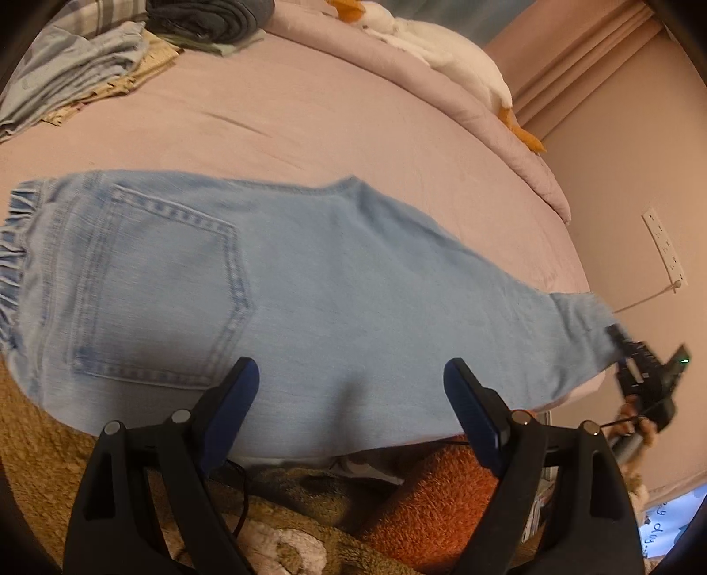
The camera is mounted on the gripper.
Range to the pink bed sheet at (309, 124)?
=> About 0.27 m.
What's the range from the camera to point (342, 385)?
=> About 0.17 m.
Please report how much more distance separates the camera from point (217, 103) than from point (311, 284).
=> About 0.04 m.
From this vantage point, how far off is point (563, 204)?
=> About 0.78 m.
How distant is point (217, 103) from the pink bed sheet at (309, 124)?
=> About 0.11 m.
So how far away from us is point (505, 116) in this picture?
=> About 0.70 m.
